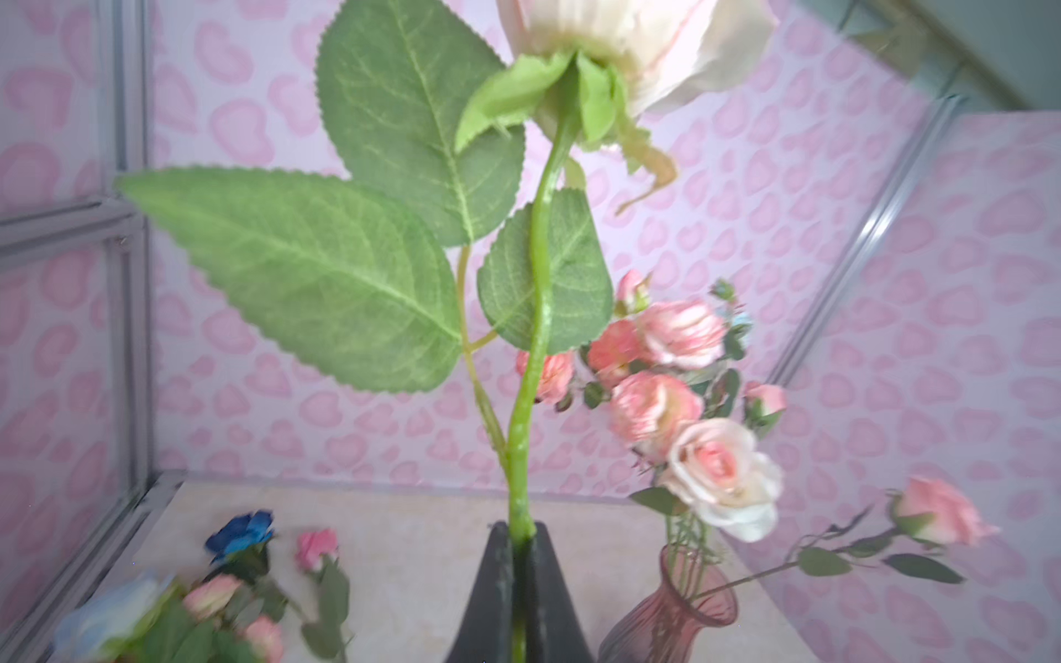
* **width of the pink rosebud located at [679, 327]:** 7 cm.
